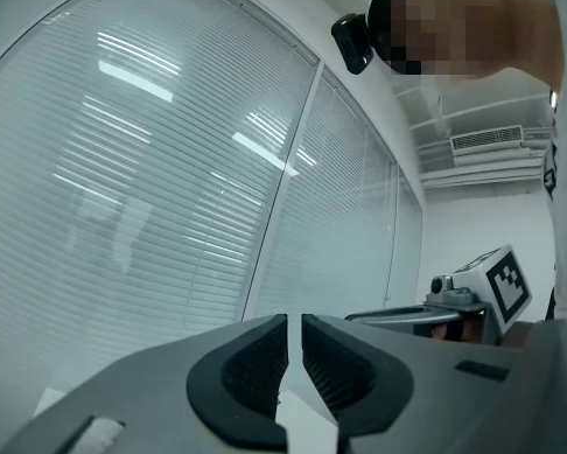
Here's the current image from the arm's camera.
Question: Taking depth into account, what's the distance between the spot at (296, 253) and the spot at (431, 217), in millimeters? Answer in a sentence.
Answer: The 3D distance between the spot at (296, 253) and the spot at (431, 217) comes to 2301 mm.

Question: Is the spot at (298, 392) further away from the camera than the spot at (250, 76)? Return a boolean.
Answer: true

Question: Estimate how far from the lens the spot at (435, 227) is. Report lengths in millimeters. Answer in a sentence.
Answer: The depth of the spot at (435, 227) is 1836 mm.

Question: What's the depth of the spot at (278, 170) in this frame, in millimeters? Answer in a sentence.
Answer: From the viewpoint of this photo, the spot at (278, 170) is 602 mm away.

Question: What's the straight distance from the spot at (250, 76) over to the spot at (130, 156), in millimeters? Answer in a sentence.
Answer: The straight-line distance between the spot at (250, 76) and the spot at (130, 156) is 498 mm.

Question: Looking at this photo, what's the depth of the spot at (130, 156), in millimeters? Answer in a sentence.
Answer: Along the camera's viewing axis, the spot at (130, 156) is 333 mm out.

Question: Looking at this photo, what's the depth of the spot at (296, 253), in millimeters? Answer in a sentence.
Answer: The z-distance from the camera to the spot at (296, 253) is 637 mm.

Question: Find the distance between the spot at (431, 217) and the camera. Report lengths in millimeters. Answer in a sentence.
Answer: From the viewpoint of this photo, the spot at (431, 217) is 1915 mm away.

